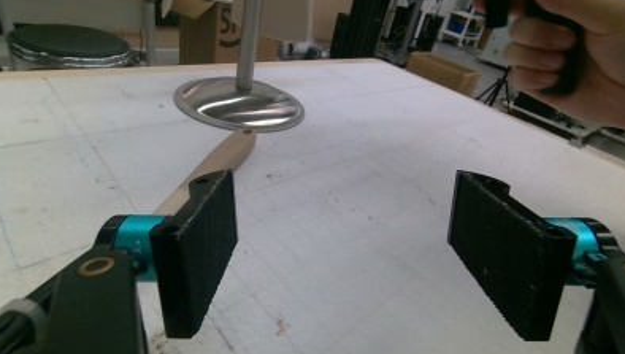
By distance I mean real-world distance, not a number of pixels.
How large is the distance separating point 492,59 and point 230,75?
172.70 inches

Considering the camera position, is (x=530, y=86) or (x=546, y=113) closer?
(x=530, y=86)

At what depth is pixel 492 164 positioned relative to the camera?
1.354 ft

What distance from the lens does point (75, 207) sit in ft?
0.707

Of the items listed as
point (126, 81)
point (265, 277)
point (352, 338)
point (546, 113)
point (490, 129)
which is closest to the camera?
point (352, 338)

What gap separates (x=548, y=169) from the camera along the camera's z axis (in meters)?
0.440

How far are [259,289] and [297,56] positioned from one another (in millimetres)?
2462

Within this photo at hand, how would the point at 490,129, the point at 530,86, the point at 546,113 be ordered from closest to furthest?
the point at 530,86 → the point at 490,129 → the point at 546,113

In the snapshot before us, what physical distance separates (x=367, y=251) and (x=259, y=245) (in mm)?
74

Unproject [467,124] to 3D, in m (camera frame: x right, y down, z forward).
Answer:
(0.231, -0.078, 0.514)

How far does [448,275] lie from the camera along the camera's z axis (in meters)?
0.236

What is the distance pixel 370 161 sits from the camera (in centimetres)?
35.0

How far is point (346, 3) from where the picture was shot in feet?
10.719

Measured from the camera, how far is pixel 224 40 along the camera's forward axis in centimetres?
171.6

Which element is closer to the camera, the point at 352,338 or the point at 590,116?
the point at 352,338

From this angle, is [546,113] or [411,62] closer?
[411,62]

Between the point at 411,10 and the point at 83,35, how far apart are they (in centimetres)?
303.1

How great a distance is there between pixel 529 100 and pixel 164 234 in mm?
3217

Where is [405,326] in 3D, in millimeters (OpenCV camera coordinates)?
(53, 85, 194)

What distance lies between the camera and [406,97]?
0.558 m

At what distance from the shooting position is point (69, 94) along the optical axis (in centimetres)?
33.5

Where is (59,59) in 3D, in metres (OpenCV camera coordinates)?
(-0.726, -0.336, 0.977)

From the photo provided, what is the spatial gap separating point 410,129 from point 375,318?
0.996ft
